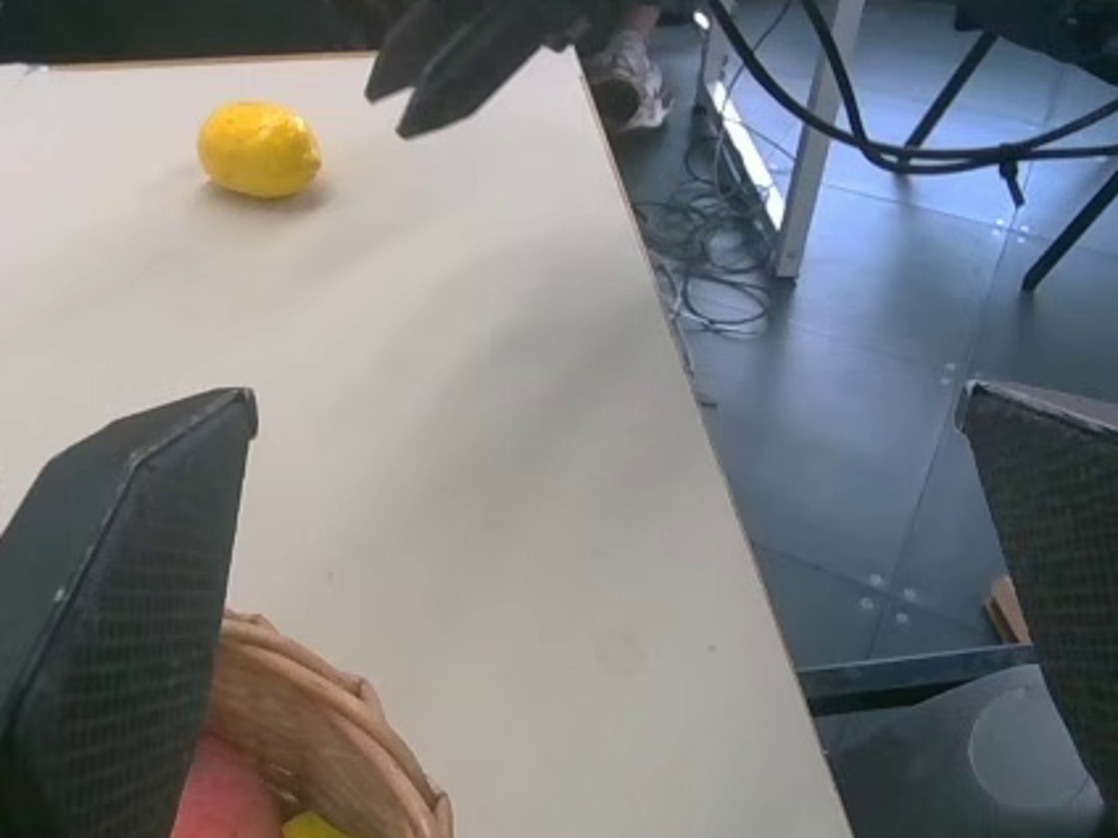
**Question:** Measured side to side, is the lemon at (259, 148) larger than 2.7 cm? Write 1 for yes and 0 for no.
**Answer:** 1

